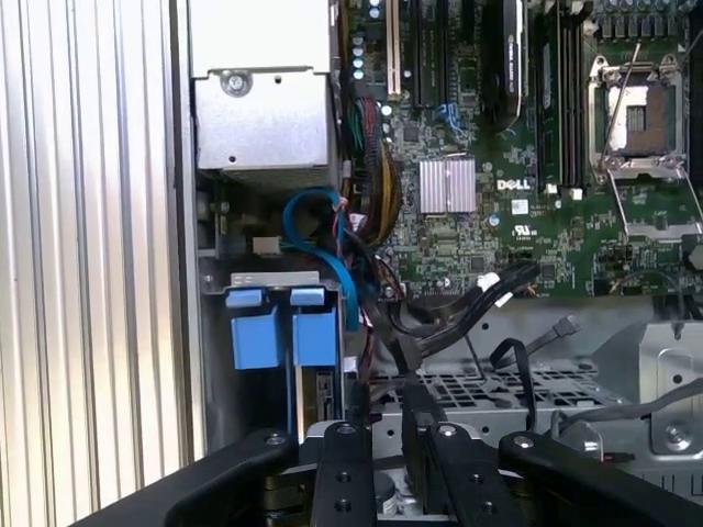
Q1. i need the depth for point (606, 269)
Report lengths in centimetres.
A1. 35.1

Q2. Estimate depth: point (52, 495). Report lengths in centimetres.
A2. 38.0

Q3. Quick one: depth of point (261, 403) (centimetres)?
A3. 31.3

